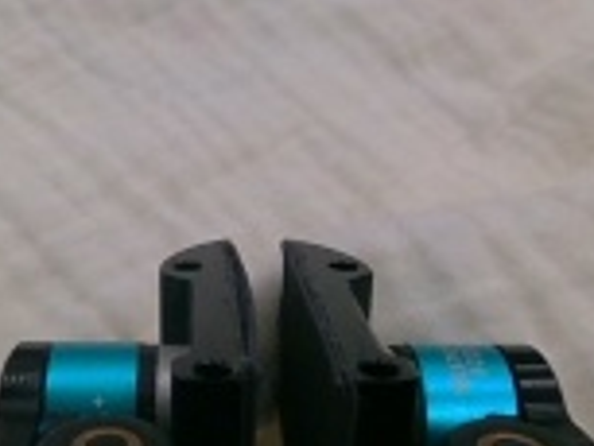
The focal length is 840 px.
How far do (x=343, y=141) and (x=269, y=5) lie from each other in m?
0.039

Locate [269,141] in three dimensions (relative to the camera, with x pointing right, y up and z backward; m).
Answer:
(-0.006, 0.016, -0.165)

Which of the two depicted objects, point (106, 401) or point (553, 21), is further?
point (553, 21)

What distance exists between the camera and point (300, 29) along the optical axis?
0.185m

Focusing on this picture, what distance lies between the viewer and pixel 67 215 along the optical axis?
13.2 centimetres

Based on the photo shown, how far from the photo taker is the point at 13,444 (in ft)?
0.247

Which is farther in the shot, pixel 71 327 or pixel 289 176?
pixel 289 176

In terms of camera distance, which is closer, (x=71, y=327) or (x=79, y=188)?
(x=71, y=327)

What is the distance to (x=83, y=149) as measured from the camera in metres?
0.147

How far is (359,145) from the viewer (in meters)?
0.170

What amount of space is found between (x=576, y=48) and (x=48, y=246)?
13.4 cm

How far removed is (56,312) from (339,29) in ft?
0.328

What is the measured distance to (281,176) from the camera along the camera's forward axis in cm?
15.9

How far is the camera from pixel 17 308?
4.50 inches

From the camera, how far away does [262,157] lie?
162 millimetres

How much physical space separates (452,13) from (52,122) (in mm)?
97

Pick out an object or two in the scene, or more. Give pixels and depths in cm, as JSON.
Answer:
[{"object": "cloth", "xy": [436, 102], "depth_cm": 18.2}]

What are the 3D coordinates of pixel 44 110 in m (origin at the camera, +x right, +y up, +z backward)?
(-0.047, 0.021, -0.153)
